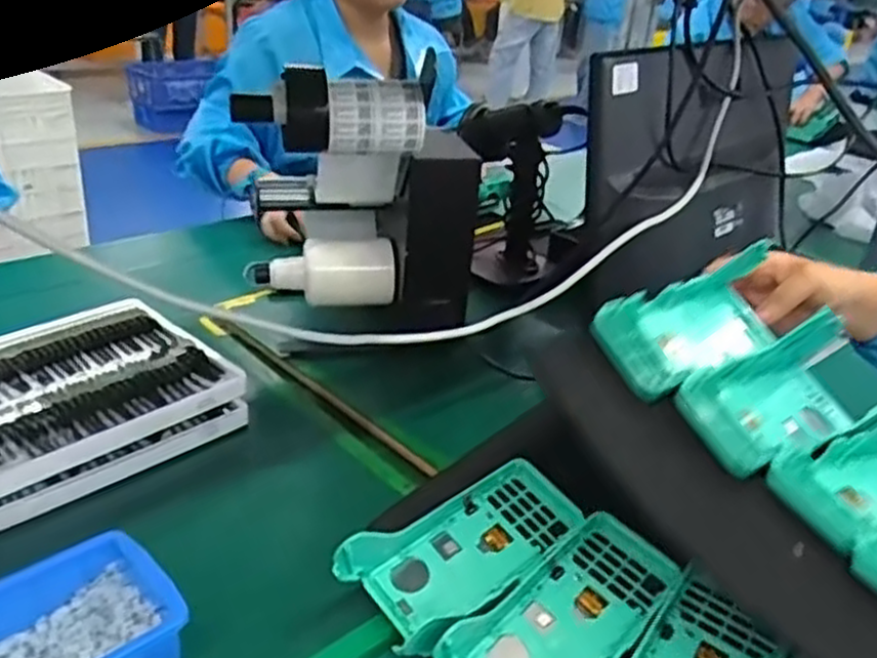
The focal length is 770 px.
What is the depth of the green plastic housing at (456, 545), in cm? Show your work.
Endpoints: (394, 652), (572, 502)
Actual size: about 16.0 cm
Size in the image = sqrt((572 - 394)^2 + (652 - 502)^2) = 233 px
Distance from the camera = focal length * actual size / size in the image = 770 * 16.0 / 233 = 52.9 cm
